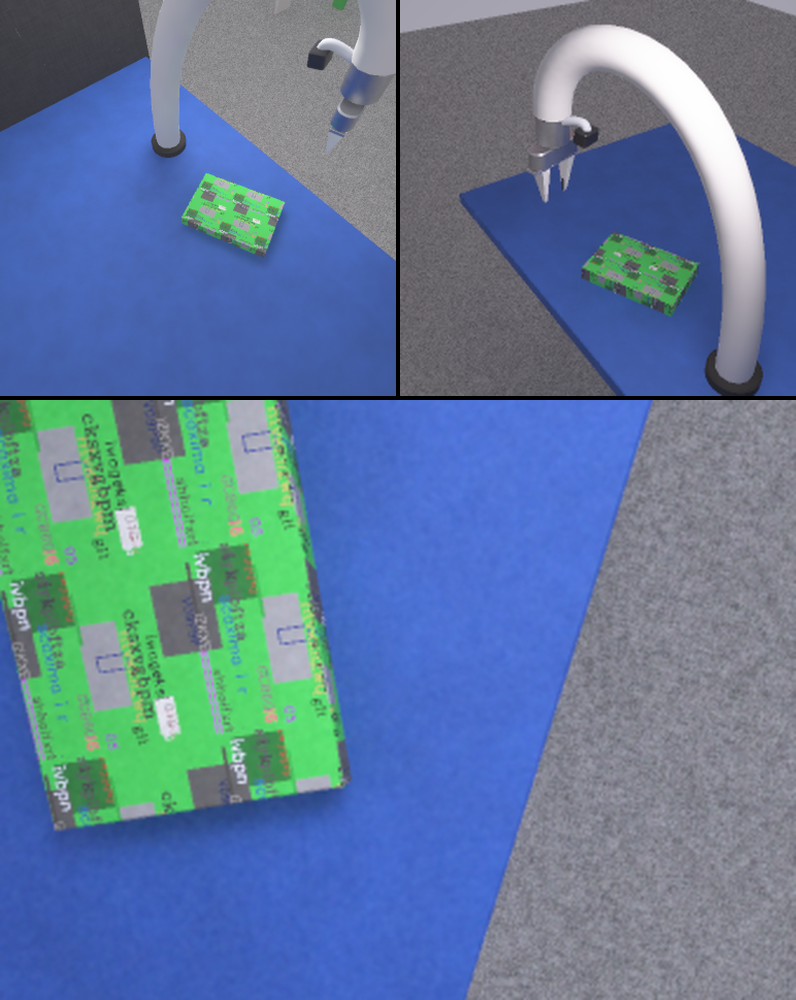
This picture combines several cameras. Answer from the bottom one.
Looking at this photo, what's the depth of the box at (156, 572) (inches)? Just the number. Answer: 12.1
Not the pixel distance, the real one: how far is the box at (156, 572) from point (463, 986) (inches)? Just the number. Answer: 9.4
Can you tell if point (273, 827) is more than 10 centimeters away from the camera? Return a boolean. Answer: true
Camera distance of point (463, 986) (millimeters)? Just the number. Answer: 331
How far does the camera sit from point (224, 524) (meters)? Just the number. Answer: 0.307
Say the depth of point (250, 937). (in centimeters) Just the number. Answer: 33.5
